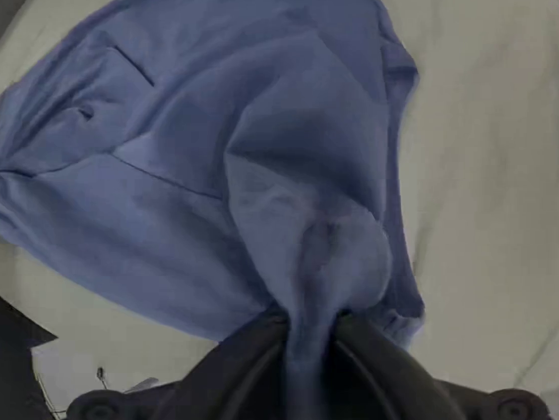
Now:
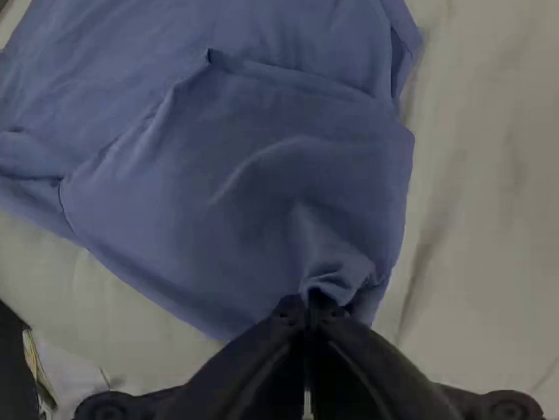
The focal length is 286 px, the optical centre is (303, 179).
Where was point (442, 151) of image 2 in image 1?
[434, 150]
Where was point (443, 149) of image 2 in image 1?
[435, 148]
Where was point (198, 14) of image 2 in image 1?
[215, 40]
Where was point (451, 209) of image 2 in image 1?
[445, 198]
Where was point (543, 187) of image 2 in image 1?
[525, 176]
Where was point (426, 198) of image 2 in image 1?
[423, 190]
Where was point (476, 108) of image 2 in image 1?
[461, 113]
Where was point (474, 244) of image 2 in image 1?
[467, 227]
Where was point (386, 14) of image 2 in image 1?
[381, 37]
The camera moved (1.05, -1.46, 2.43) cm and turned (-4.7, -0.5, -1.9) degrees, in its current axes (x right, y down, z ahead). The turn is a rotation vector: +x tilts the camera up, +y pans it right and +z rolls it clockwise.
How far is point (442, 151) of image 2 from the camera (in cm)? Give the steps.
In image 1: (434, 150)
Lens distortion: too large to triangulate
Estimated depth ≈ 14.5 cm
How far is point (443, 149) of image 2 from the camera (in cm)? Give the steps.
In image 1: (435, 148)
Lens distortion: too large to triangulate
Estimated depth ≈ 14.5 cm
